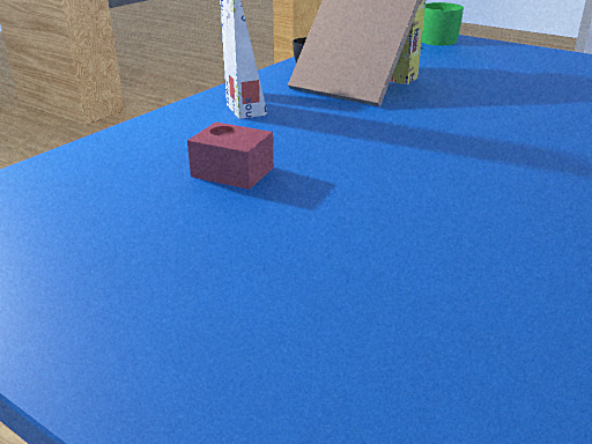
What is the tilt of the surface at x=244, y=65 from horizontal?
90 deg
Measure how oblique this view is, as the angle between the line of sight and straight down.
59 deg
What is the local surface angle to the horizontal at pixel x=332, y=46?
46 deg
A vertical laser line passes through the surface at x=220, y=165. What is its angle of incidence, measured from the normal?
90 deg
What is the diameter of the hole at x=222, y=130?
26 mm
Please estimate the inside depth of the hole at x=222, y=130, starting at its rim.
5 mm
